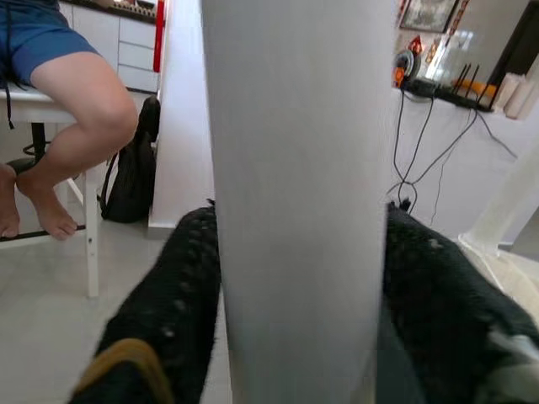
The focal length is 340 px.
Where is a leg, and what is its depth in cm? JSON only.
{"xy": [299, 194], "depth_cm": 5.9}
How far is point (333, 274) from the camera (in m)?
0.063
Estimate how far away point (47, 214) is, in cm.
99.6
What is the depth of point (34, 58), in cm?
76.3
